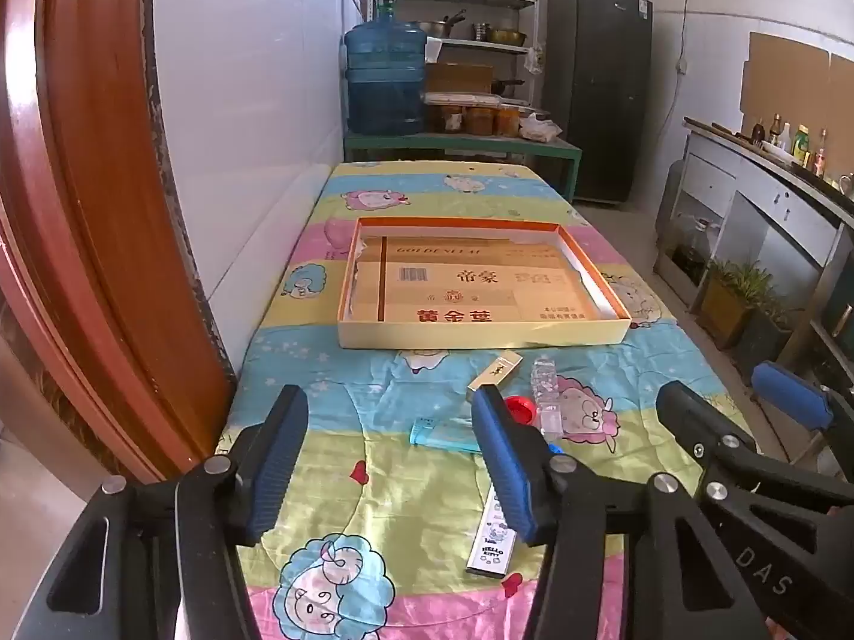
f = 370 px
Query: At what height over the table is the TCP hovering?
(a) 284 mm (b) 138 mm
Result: b
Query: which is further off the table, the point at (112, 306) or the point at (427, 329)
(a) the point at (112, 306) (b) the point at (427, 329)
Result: a
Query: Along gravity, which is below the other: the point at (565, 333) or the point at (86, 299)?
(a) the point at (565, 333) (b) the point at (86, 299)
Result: a
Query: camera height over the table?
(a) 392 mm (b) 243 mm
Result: b
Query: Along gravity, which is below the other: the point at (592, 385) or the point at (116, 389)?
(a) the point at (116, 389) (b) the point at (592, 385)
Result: b
